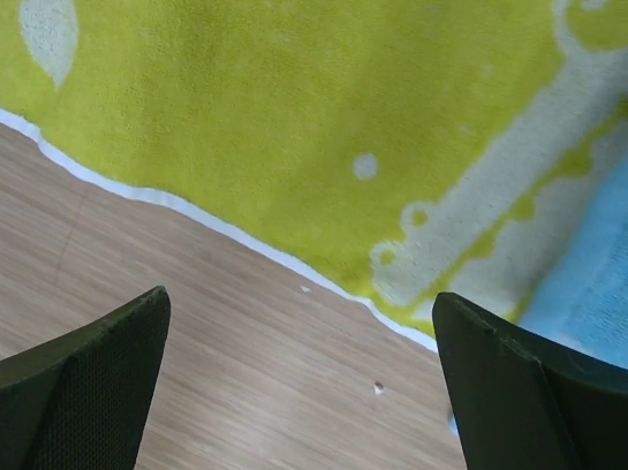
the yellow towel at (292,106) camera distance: 6.6 in
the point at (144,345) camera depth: 4.9 in
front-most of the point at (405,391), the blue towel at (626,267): The blue towel at (626,267)
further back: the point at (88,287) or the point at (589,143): The point at (88,287)
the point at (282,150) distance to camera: 6.9 in
